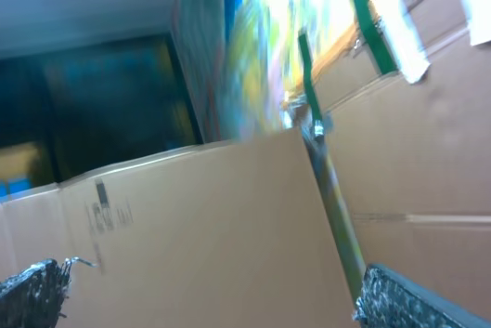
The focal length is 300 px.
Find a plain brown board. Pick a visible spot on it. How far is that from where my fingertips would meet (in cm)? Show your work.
Where the fingertips would meet: pixel (216, 276), depth ~ 9.5 cm
Plain brown board: pixel (221, 260), depth ~ 78.0 cm
Forward = object depth - fingertip depth = 78.0 - 9.5 = 68.5 cm
Right of the fingertips ~ 1.1 cm
Down from the fingertips ~ 21.0 cm
Straight-line distance = sqrt(forward**2 + right**2 + down**2) = sqrt(68.5**2 + 1.1**2 + 21.0**2) = 71.7 cm
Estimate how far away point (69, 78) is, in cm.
250.6
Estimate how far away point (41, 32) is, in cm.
229.3
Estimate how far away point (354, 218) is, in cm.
84.0
